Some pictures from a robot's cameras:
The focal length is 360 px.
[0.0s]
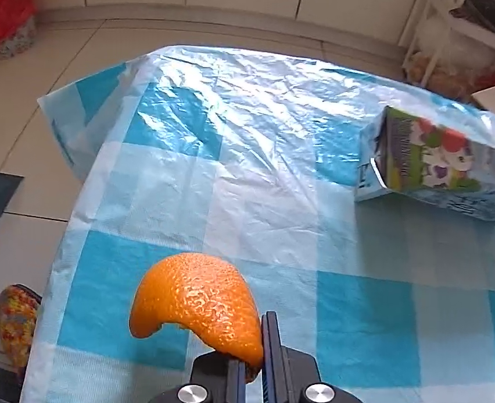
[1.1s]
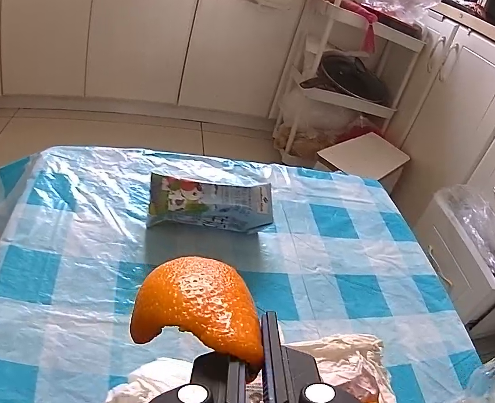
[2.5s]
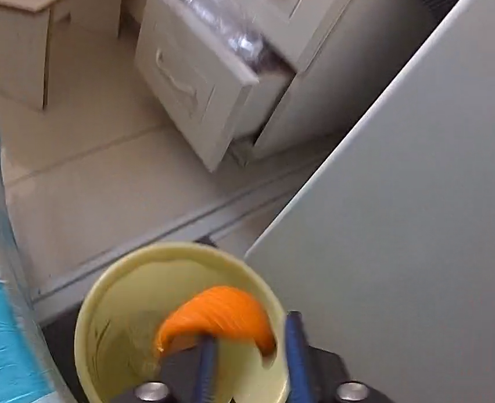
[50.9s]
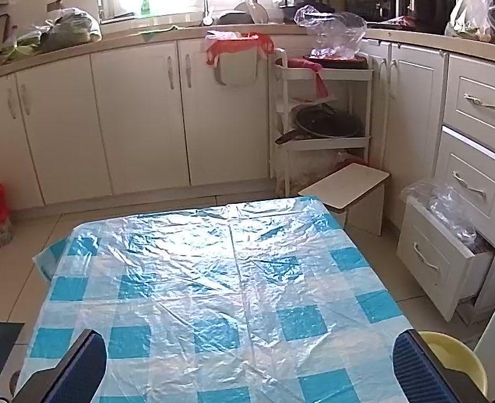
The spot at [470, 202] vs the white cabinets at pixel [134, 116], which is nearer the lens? The spot at [470, 202].
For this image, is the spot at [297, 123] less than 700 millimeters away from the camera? No.
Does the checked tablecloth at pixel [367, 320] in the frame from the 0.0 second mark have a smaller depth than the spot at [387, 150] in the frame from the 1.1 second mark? Yes.
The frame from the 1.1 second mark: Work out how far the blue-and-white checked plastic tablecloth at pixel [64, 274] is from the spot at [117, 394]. 138 millimeters.
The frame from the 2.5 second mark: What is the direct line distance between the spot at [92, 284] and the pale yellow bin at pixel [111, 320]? 208 millimeters.
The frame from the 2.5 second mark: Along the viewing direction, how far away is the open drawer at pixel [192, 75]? 596 millimeters.
